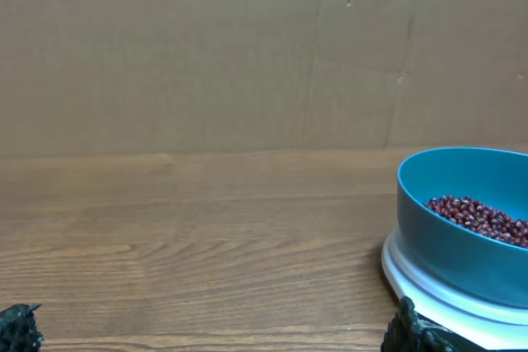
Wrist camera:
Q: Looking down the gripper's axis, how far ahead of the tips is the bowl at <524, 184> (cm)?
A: Roughly 23.6 centimeters.
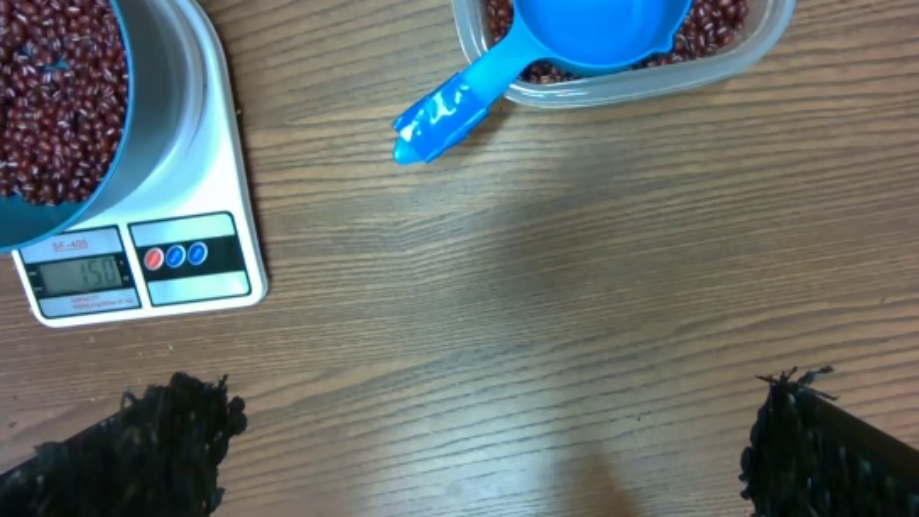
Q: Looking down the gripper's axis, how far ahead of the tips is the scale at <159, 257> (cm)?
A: Roughly 22.1 centimeters.
